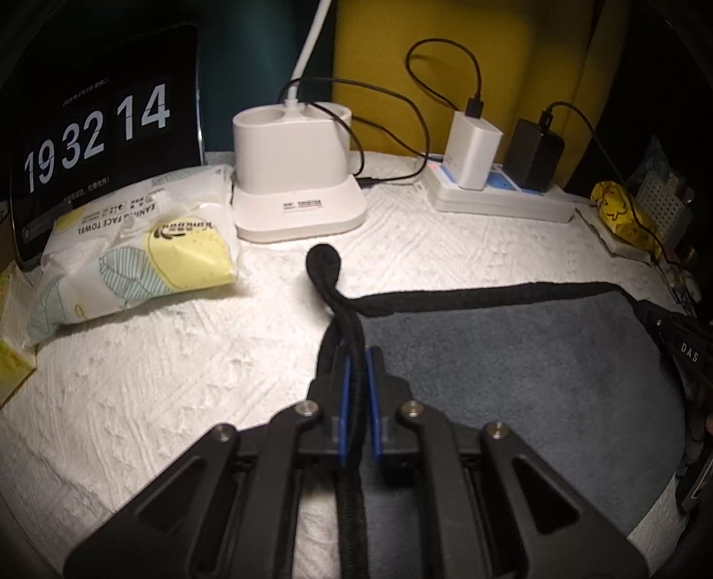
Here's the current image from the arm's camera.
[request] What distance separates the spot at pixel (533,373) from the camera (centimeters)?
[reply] 12.1 cm.
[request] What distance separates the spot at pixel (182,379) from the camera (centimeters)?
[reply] 11.1 cm.
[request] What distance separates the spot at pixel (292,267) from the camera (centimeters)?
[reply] 16.3 cm.
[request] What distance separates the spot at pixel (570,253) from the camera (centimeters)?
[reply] 20.8 cm.
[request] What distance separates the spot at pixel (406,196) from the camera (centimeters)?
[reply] 22.8 cm.
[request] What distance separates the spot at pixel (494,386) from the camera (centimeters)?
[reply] 11.7 cm.
